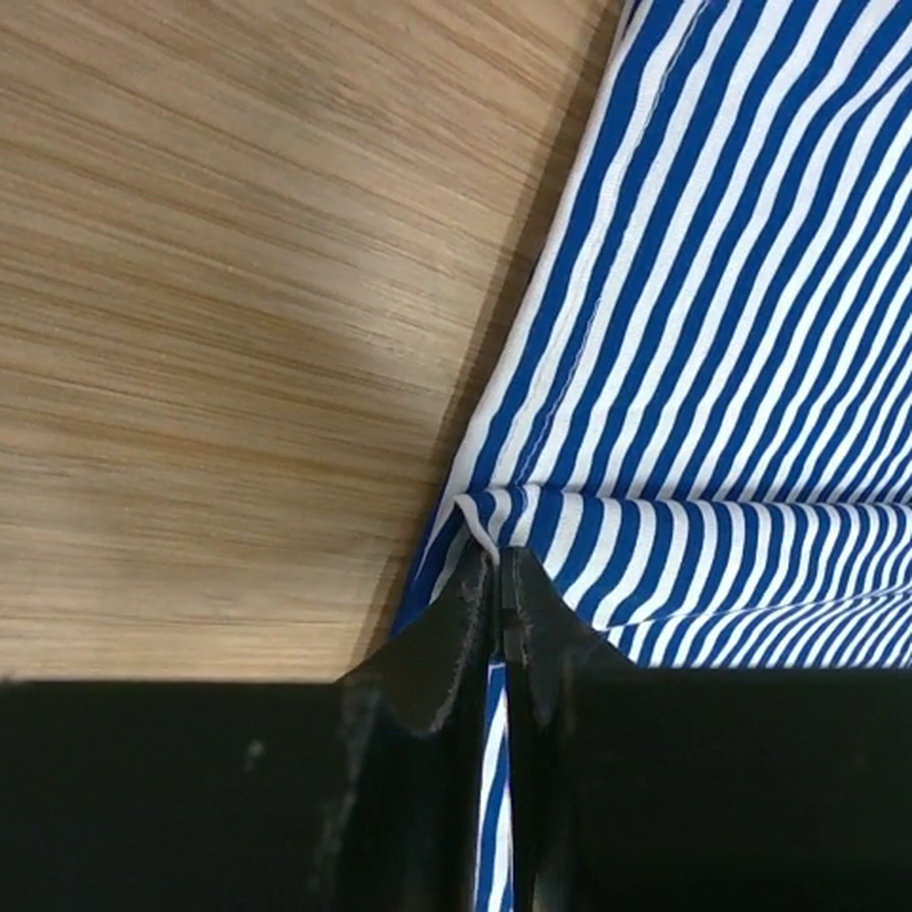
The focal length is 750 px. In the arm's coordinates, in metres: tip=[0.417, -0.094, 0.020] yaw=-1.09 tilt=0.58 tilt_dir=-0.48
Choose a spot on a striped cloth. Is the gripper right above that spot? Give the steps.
Striped cloth: at (800, 417)
Spot straight below the gripper: (486, 536)
Offset right in the image ≈ 0.085 m
Offset up in the image ≈ 0.007 m
Image right, in the arm's axes = (cos(yaw), sin(yaw)) = (cos(-1.09), sin(-1.09)) = (0.462, -0.887)
Image up, in the arm's axes = (-sin(yaw), cos(yaw)) = (0.887, 0.462)
Move = offset right × image right + offset up × image up = 0.085 × (0.462, -0.887) + 0.007 × (0.887, 0.462) = (0.045, -0.072) m
Goal = tip + move = (0.417, -0.094) + (0.045, -0.072) = (0.462, -0.166) m
Length of the move = √(0.045² + (-0.072)²) = 0.085 m
Lined up (within 0.02 m)? 0.085 ≥ 0.02, so no
